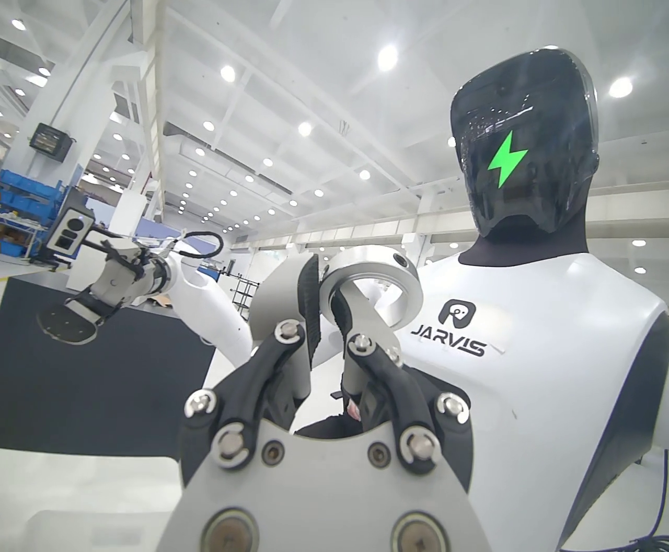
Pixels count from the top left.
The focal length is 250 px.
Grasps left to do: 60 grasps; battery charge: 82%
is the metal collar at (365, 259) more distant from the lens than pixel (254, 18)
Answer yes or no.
No
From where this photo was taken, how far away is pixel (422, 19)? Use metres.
~3.24 meters
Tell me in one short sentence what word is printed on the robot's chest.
The word JARVIS is printed on its chest.
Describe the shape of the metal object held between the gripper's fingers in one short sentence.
It is a round ring with an open centre.
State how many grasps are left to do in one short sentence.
There are 60 grasps left to do.
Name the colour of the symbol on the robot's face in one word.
Green
